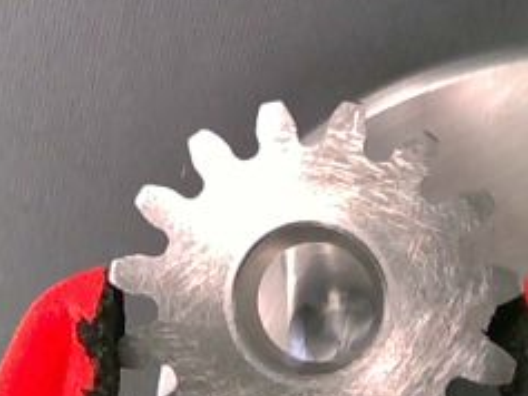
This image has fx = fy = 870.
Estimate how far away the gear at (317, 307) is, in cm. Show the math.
True size ~ 3.6 cm
Endpoints: (128, 336), (495, 280)
Size in the image = sqrt((495 - 128)**2 + (336 - 280)**2) = 371 px
Distance = focal length * true size / size in the image = 870 * 3.6 / 371 = 8.4 cm
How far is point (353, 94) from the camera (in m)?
0.132
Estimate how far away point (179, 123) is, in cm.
13.6
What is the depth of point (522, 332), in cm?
8.5
